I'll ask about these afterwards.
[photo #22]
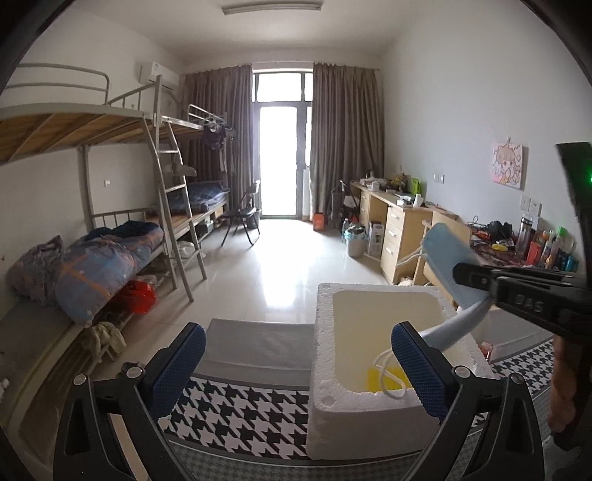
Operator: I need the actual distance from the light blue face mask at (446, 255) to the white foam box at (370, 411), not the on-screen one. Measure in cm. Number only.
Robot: 14.8
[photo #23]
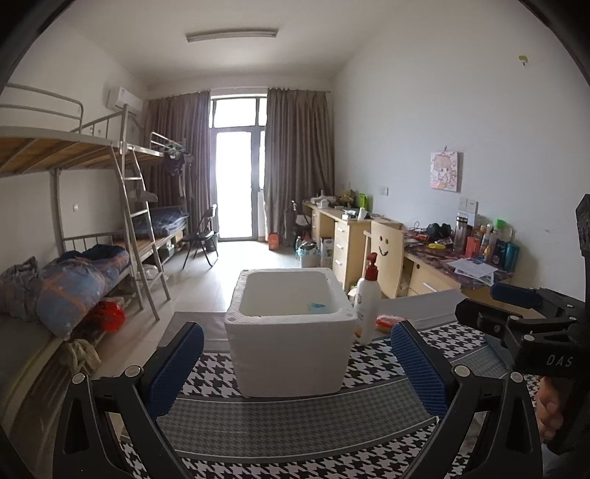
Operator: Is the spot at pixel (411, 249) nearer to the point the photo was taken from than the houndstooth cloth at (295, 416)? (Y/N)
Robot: N
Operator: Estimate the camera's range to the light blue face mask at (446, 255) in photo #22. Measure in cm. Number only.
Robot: 17.8
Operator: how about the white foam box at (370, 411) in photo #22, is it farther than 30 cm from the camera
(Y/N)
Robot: N
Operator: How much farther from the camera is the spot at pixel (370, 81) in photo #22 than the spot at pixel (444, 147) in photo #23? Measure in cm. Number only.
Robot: 145.3
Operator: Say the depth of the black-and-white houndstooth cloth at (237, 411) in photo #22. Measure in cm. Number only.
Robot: 26.4
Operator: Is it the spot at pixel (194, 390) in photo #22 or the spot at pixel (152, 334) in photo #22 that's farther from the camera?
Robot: spot at pixel (152, 334) in photo #22
